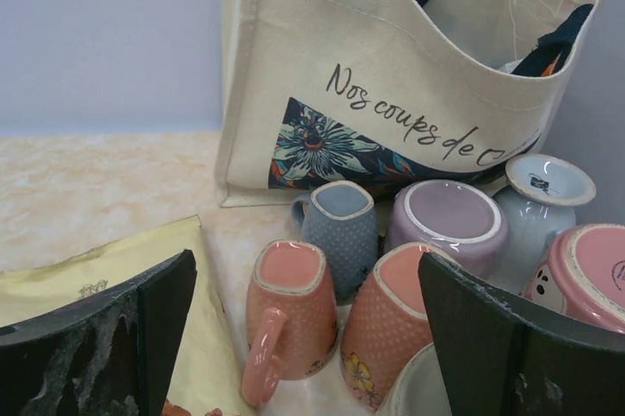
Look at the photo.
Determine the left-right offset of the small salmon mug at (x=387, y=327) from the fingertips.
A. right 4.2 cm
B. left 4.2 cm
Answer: A.
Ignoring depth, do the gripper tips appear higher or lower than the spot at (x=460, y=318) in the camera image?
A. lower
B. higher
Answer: B.
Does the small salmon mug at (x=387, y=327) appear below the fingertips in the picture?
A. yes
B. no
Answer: A.
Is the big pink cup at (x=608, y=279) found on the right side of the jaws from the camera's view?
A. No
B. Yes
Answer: B.
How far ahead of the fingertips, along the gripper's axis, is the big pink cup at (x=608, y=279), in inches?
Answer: 0.7 in
